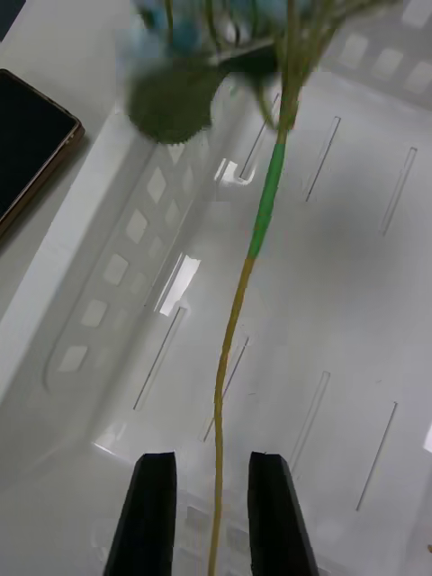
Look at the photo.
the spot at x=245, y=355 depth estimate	23.9 cm
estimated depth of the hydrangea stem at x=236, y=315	24.3 cm
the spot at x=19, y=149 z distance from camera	26.0 cm
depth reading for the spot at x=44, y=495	17.1 cm
